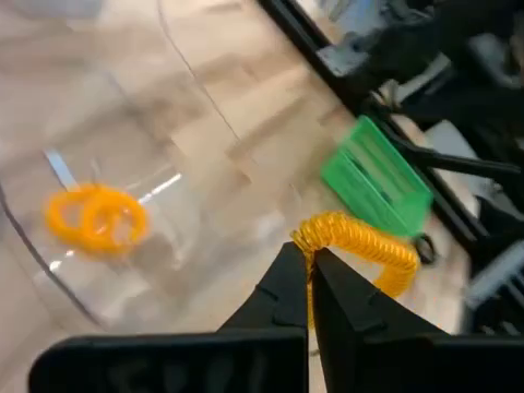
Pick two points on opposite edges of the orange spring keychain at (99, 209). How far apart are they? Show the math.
Actual size ≈ 5.0 cm
Endpoints: (85, 249), (107, 187)
Size in pixels = √((107 − 85)² + (249 − 187)²) = 66 px
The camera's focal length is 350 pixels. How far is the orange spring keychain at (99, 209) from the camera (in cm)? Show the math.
Depth = focal length × actual size / size in pixels = 350 × 5.0 / 66 = 26.5 cm
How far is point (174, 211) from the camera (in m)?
0.325
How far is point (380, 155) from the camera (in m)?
0.521
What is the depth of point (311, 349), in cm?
34.8
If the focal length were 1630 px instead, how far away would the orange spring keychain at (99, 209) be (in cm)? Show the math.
Depth = focal length × actual size / size in pixels = 1630 × 5.0 / 66 = 123.5 cm
